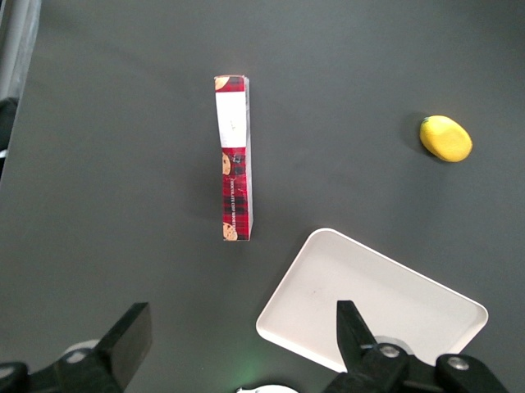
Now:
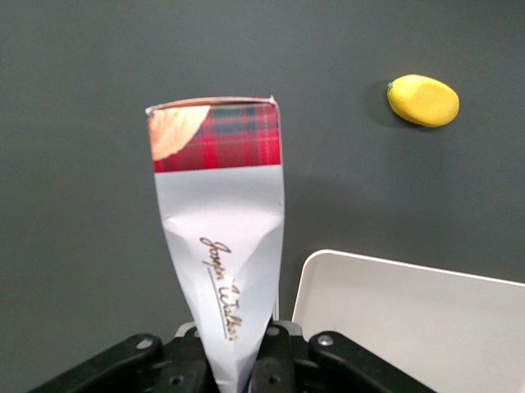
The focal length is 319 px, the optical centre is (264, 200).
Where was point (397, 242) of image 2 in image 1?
[385, 239]
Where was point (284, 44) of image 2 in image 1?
[357, 57]
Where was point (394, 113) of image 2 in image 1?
[420, 140]
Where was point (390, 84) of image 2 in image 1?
[427, 118]
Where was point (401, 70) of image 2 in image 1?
[438, 109]
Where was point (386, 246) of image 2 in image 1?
[376, 240]
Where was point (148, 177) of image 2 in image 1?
[208, 126]
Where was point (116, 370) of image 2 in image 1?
on the gripper
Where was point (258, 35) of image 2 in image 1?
[340, 43]
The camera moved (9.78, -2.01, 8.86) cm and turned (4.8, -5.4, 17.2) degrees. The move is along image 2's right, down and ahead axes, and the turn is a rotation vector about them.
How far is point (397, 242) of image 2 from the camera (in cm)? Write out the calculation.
Match in image 1: (385, 239)
Lens distortion: small
Without the rotation = (385, 239) rotated by (-4.8, 5.4, -17.2) degrees = (432, 224)
Shift in x = 432 - 397 = 35 px
Pixels from centre = 432 - 264 = 168 px
Depth = (focal length · move right - pixels from centre · move ahead) / shift = (319 · 9.78 - 168 · 8.86) / 35 = (3119.82 - 1488.48) / 35 = 1631.34 / 35 = 46.6 cm
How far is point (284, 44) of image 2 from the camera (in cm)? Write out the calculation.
Match in image 1: (357, 57)
Lens distortion: small
Without the rotation = (357, 57) rotated by (-4.8, 5.4, -17.2) degrees = (343, 60)
Shift in x = 343 - 284 = 59 px
Pixels from centre = 343 - 264 = 79 px
Depth = (focal length · move right - pixels from centre · move ahead) / shift = (319 · 9.78 - 79 · 8.86) / 59 = (3119.82 - 699.94) / 59 = 2419.88 / 59 = 41.0 cm
